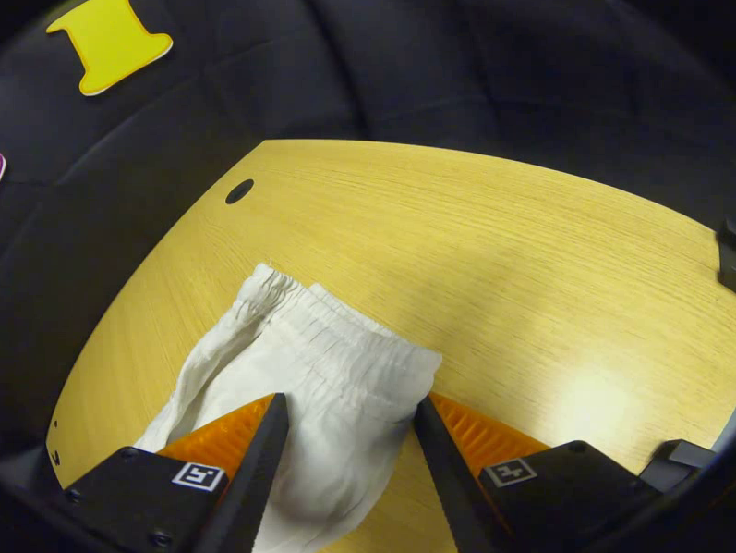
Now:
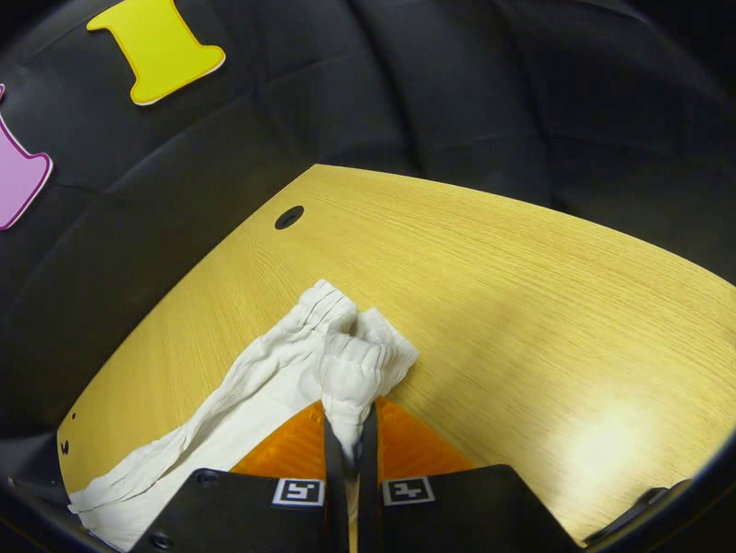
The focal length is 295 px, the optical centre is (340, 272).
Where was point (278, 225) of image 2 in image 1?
[229, 199]
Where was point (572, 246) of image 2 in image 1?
[523, 189]
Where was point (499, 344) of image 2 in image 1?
[457, 284]
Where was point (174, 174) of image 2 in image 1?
[124, 160]
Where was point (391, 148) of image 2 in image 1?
[339, 118]
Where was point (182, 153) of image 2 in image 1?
[131, 139]
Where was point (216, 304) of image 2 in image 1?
[173, 284]
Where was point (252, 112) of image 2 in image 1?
[199, 93]
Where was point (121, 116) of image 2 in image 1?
[70, 108]
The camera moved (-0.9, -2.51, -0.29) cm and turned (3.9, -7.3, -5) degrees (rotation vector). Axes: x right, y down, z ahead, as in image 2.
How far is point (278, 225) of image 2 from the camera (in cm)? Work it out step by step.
Same point in image 1: (229, 199)
Lens distortion: too large to triangulate
Depth by eye ≈ 46.1 cm
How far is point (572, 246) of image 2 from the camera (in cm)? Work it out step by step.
Same point in image 1: (523, 189)
Lens distortion: too large to triangulate
Depth by eye ≈ 18.5 cm
